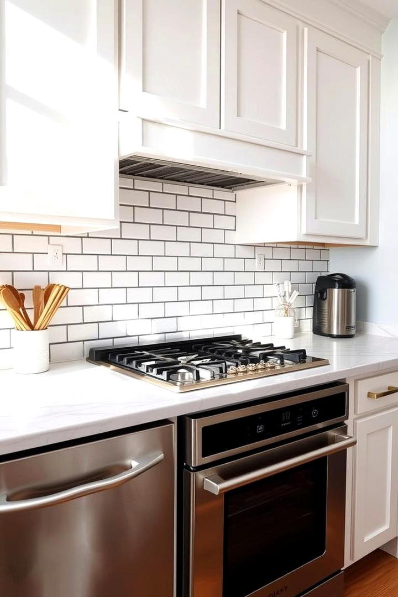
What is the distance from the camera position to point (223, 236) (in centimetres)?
232

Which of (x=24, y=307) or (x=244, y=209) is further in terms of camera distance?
(x=244, y=209)

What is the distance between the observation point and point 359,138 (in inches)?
95.0

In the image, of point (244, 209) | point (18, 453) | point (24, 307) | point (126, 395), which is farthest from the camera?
point (244, 209)

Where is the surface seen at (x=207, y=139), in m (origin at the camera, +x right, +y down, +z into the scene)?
(0.03, -0.56, 1.70)

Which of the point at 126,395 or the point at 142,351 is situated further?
the point at 142,351

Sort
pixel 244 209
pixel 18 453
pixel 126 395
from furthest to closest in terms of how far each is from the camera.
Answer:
1. pixel 244 209
2. pixel 126 395
3. pixel 18 453

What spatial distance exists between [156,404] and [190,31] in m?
1.28

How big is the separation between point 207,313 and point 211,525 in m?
1.05

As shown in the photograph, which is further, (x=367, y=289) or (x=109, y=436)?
(x=367, y=289)

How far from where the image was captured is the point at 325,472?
1.76 m

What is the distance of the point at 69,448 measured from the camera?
3.75ft

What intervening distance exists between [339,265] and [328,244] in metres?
0.25

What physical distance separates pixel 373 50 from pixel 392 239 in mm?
966

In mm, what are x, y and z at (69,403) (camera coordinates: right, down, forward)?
(-346, 281, 1294)

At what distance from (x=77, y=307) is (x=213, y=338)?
2.12ft

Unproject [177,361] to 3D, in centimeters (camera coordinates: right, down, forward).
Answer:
(-7, 22, 170)

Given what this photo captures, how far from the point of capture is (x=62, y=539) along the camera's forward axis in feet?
3.73

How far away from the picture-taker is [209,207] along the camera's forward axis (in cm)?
224

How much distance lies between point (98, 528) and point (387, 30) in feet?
8.68

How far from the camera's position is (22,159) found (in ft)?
4.42

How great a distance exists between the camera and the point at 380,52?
2496 mm

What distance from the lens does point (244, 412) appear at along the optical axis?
57.1 inches
